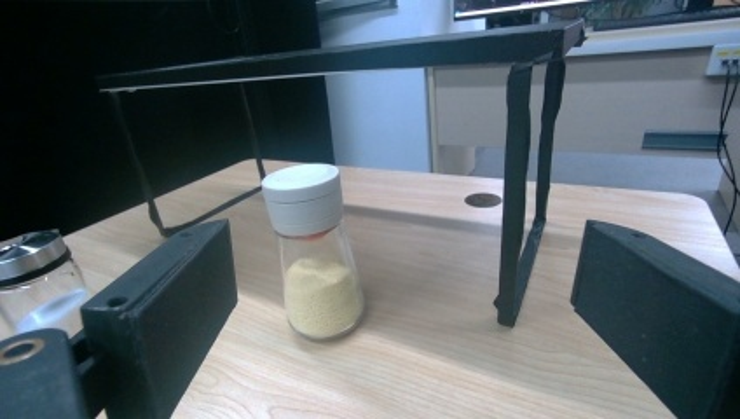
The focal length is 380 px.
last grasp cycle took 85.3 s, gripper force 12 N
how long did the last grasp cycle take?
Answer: 85.3 s
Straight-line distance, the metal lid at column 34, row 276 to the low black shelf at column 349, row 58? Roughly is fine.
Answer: roughly 37 cm
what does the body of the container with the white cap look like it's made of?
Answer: Clear glass or plastic
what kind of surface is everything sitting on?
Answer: It's a light wood-grain tabletop.
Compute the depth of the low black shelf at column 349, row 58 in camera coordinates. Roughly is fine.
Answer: roughly 34 cm
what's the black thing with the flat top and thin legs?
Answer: It's a black raised shelf or stand.
